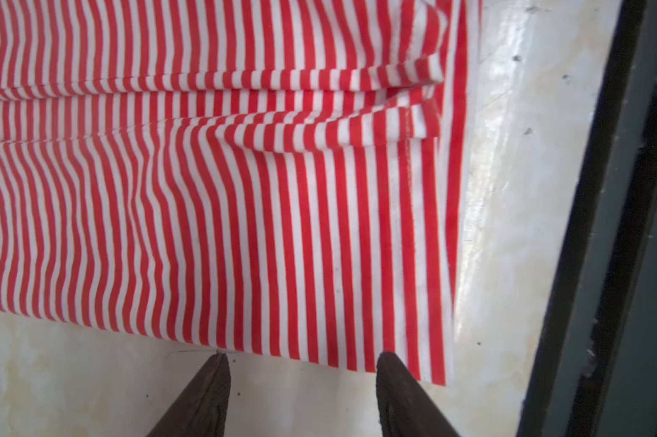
(1) Along the gripper's pointing direction, would the striped cloth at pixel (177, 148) lie beyond a 8 in advance?
(a) Yes (b) No
Solution: (b) No
(2) Check: the striped cloth lies to the left of the end effector?
(a) No (b) Yes
Solution: (b) Yes
(3) In the wrist-mounted camera's picture, how far above or below the tool's aim does the striped cloth appear?
(a) 2 in down (b) 2 in up
Solution: (b) 2 in up
